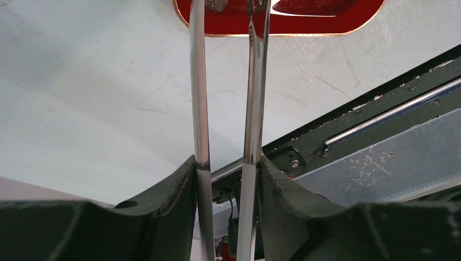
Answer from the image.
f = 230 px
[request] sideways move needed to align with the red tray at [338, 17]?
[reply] right by 10 cm
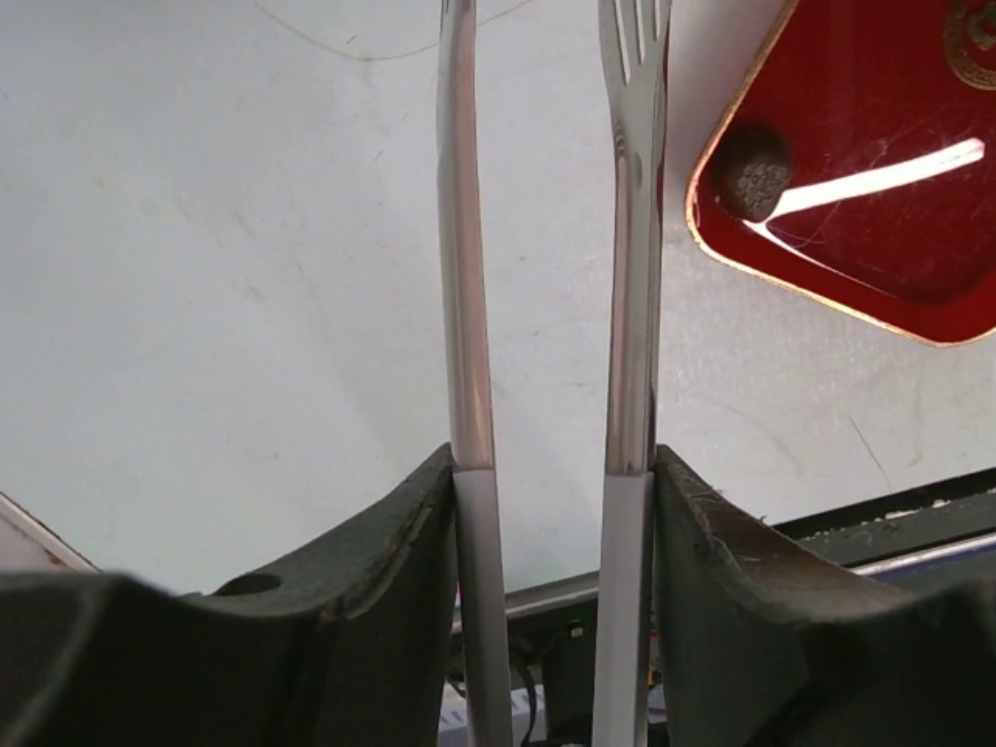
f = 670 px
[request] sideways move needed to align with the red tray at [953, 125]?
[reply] right by 15 cm
